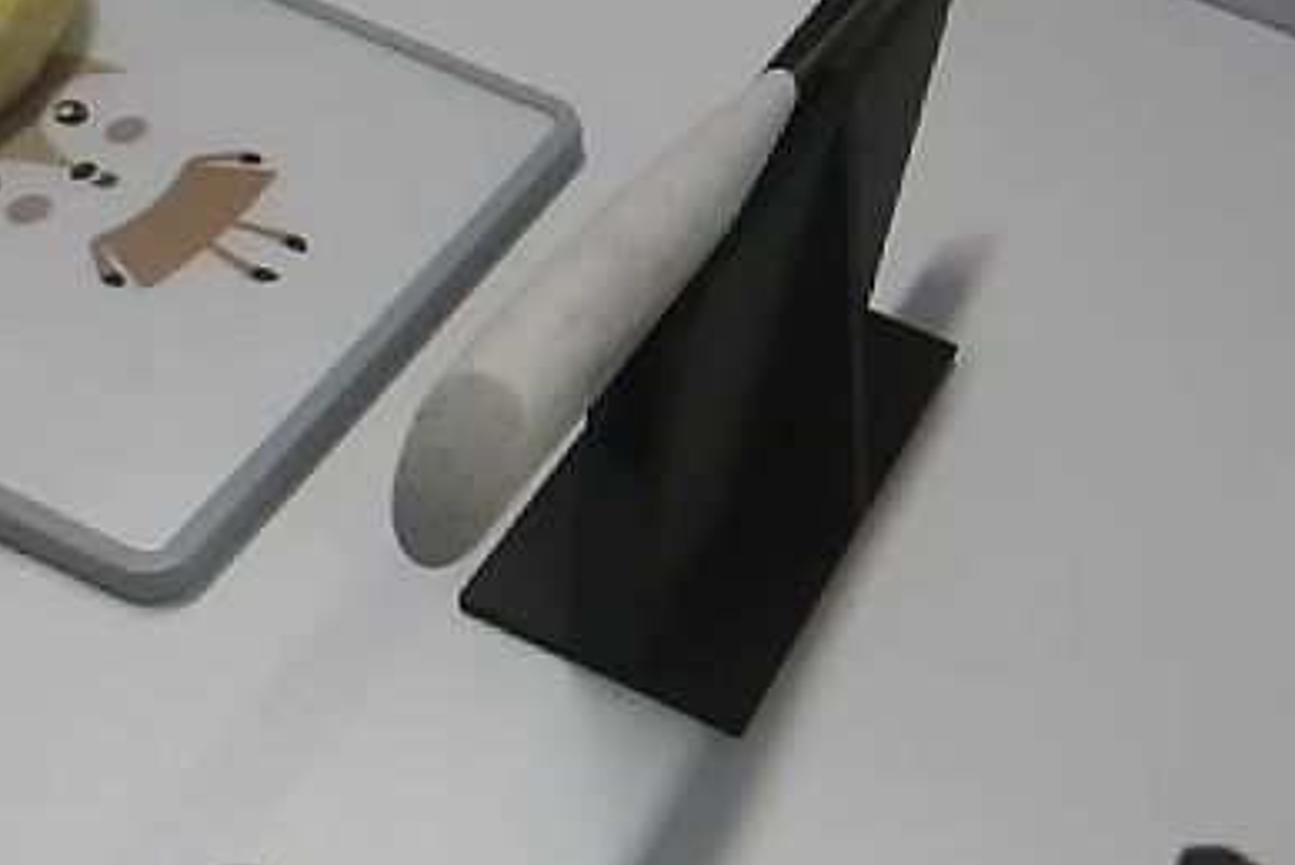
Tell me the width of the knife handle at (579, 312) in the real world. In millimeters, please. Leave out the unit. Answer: 21
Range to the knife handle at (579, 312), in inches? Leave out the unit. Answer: 10.2
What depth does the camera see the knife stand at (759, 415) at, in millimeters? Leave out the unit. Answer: 396
